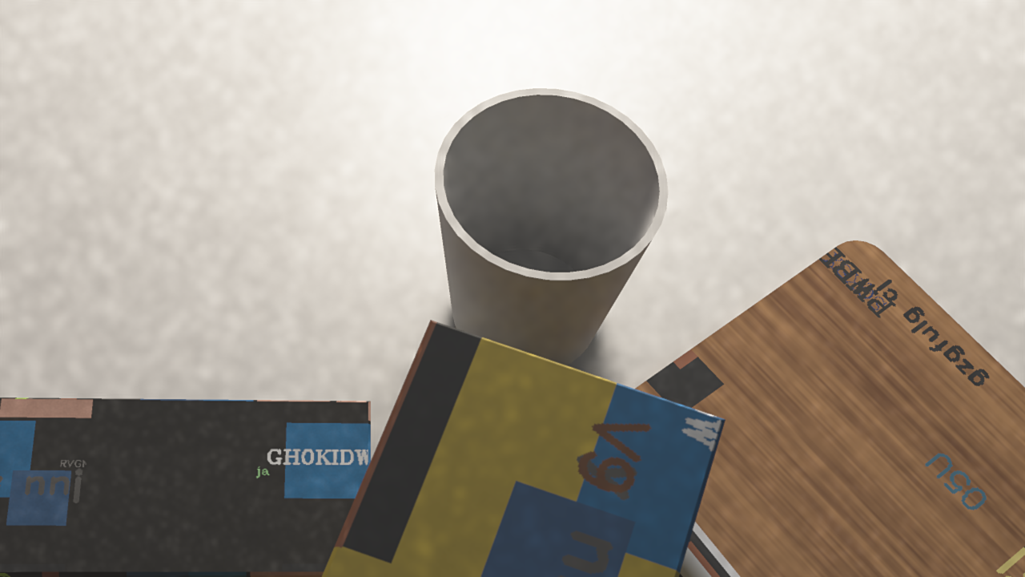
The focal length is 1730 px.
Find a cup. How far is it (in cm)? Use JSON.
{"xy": [544, 215], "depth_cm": 65.9}
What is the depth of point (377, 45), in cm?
72.7
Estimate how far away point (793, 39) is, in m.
0.752
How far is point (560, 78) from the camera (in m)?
0.727
